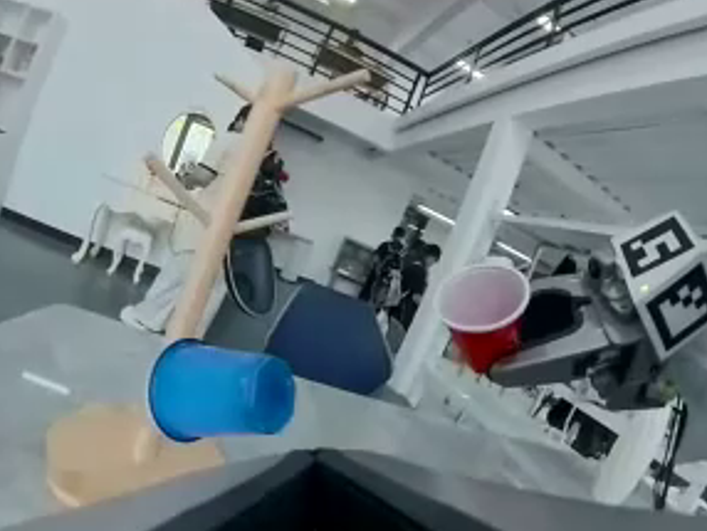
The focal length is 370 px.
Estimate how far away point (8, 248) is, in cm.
237.3
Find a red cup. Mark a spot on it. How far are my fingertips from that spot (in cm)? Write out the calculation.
Where the fingertips would meet: pixel (333, 441), depth ≈ 11.0 cm
Red cup: pixel (483, 302), depth ≈ 28.5 cm
Ahead = object depth - fingertip depth = 28.5 - 11.0 = 17.5 cm
Right of the fingertips ≈ 13.4 cm
Down from the fingertips ≈ -2.7 cm
Straight-line distance = √(ahead² + right² + down²) = √(17.5² + 13.4² + (-2.7)²) = 22.2 cm
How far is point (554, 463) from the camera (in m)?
0.637
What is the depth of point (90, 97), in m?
2.879
